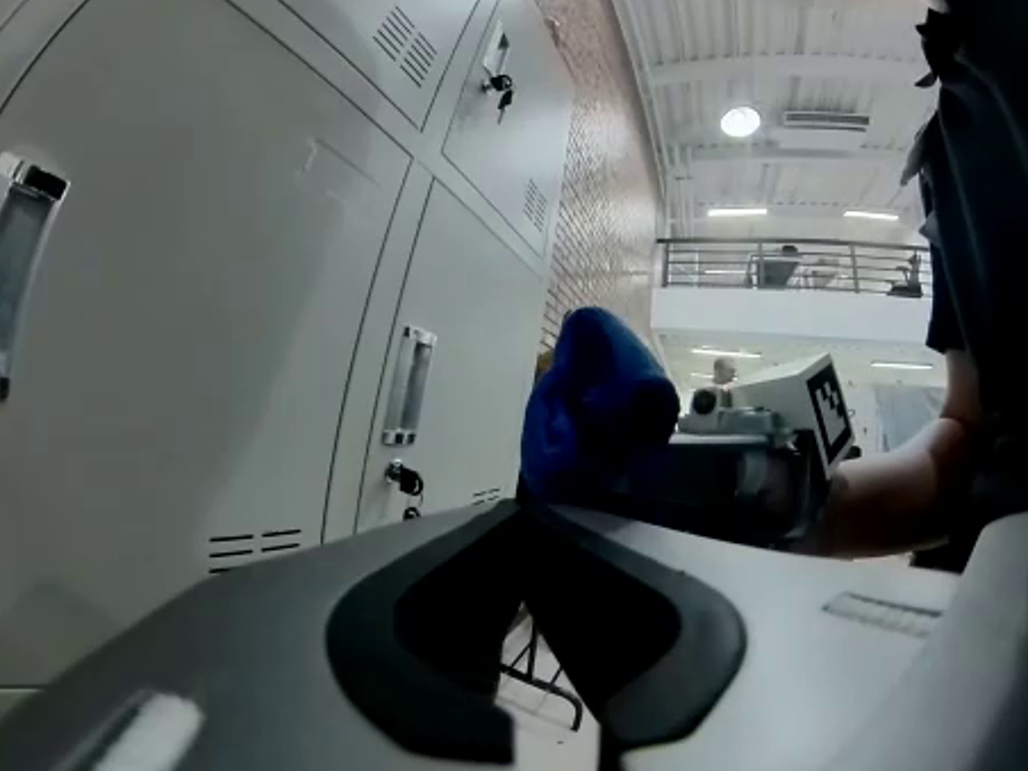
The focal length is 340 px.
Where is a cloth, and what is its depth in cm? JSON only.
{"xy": [594, 410], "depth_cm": 11.4}
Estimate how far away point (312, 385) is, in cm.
21.7
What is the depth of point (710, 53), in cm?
298.7
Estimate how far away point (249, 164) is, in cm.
16.2
